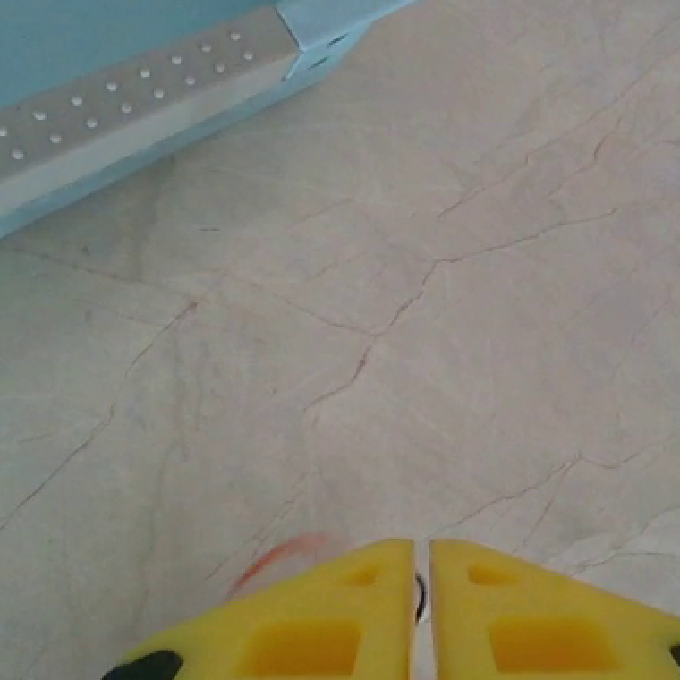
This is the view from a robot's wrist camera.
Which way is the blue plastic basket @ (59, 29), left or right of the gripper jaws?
Left
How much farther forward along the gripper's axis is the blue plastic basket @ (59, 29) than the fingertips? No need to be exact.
14 centimetres
